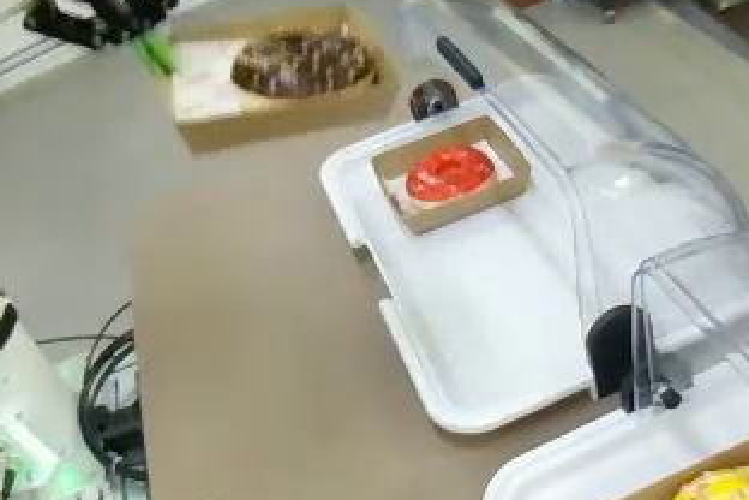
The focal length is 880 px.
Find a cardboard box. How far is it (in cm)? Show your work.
Location: (217, 114)
Endpoints: (169, 91), (386, 49)
Apparent size = sqrt((386 - 169)^2 + (91 - 49)^2) = 221 px
Real size ≈ 14.1 cm
Distance from the camera = focal length * real size / apparent size = 880 * 14.1 / 221 = 56.1 cm
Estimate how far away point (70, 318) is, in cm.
225.3
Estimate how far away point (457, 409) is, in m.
0.665
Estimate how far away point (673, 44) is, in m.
2.696
